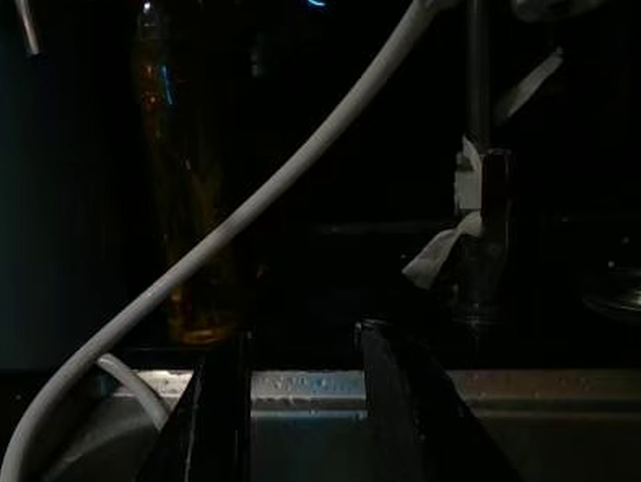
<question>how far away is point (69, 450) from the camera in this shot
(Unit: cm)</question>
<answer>roughly 38.3 cm</answer>
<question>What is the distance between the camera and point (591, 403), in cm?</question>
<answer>roughly 38.8 cm</answer>
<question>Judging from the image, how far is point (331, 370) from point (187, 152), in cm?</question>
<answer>roughly 16.5 cm</answer>
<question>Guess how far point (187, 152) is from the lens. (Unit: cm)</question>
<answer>roughly 41.4 cm</answer>
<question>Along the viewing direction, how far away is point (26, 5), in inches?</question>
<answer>roughly 12.3 in</answer>
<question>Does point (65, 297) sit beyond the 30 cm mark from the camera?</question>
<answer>yes</answer>
